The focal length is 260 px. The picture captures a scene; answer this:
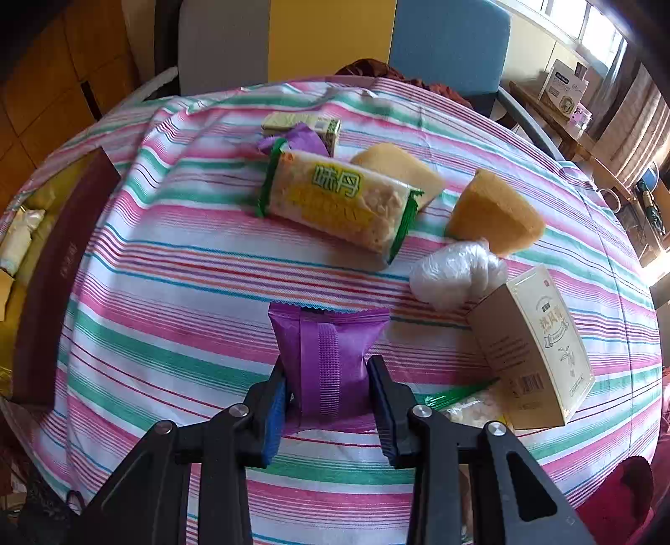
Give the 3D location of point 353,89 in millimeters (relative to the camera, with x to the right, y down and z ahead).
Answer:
(30, -253, 247)

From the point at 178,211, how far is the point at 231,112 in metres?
0.177

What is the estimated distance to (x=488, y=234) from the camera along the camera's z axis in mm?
165

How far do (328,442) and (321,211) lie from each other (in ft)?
0.464

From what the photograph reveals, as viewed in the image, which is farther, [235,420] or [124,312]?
[124,312]

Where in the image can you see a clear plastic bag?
(457, 273)

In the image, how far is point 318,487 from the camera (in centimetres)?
11.1

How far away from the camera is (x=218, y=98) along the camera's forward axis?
1.037ft

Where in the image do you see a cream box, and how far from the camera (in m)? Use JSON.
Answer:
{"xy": [532, 344], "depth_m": 0.106}

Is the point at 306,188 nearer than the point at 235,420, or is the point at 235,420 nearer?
the point at 235,420

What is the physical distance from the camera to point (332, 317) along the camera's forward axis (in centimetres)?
10.6

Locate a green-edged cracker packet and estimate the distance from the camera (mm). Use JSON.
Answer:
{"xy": [339, 206], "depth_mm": 159}

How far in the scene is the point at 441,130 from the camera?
26.2 cm

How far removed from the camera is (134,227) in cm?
17.7

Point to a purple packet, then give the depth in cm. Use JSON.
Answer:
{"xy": [331, 336], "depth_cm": 10.0}

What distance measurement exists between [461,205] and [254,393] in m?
0.178

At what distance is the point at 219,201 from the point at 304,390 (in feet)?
0.557

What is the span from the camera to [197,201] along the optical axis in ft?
0.620

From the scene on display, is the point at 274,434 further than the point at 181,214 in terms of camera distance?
No

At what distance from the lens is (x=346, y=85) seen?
0.284 m

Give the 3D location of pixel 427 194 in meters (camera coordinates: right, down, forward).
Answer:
(0.071, -0.071, 0.166)

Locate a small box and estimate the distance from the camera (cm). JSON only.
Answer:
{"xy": [302, 124], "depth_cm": 19.1}
